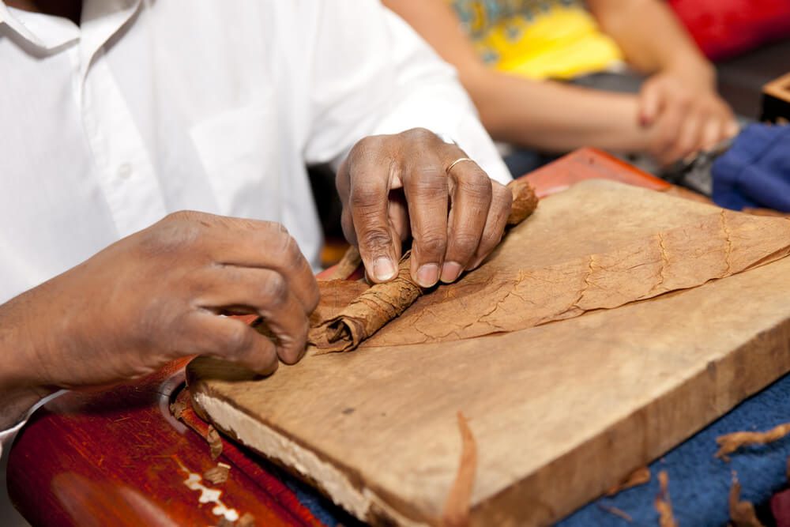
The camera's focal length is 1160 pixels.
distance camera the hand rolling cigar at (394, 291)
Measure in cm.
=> approximately 62.1 cm
